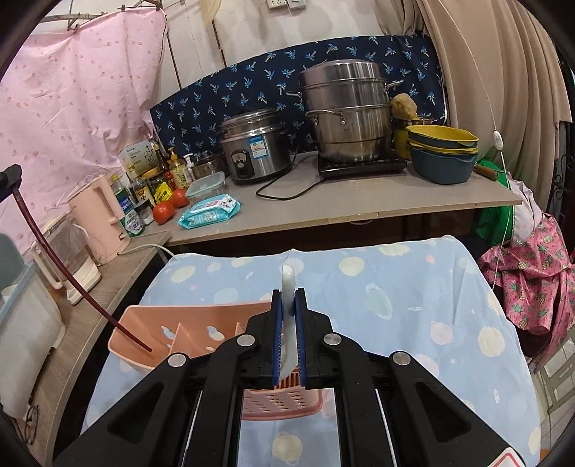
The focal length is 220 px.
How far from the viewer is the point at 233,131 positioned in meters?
0.69

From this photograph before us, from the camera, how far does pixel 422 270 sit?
321 millimetres

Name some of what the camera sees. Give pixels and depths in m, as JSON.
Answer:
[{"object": "blue patterned cloth", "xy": [395, 305], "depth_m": 0.287}, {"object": "white spoon", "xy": [288, 284], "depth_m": 0.119}, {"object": "stacked steel steamer", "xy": [345, 115], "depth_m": 0.534}, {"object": "rice cooker", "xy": [255, 147], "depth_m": 0.708}, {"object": "pink slotted utensil caddy", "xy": [144, 331], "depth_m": 0.191}]

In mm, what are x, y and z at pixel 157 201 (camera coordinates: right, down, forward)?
(-582, -177, 851)

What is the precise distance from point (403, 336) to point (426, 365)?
5.4 centimetres

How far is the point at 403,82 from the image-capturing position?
0.67 m

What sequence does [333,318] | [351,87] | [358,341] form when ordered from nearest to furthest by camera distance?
[358,341]
[333,318]
[351,87]

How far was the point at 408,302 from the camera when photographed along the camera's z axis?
0.28 metres

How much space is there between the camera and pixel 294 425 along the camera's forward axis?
18.5cm

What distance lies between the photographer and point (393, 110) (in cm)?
62.1

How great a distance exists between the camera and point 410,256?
35.3 centimetres

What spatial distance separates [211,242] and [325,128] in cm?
46.2

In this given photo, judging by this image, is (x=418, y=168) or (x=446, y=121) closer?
(x=418, y=168)

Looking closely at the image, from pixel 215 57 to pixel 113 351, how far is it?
4.094ft

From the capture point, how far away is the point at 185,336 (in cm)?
19.1

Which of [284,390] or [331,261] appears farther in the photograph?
[331,261]

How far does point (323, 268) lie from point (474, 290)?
0.27 meters

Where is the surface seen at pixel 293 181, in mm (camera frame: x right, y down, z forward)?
(16, -197, 724)
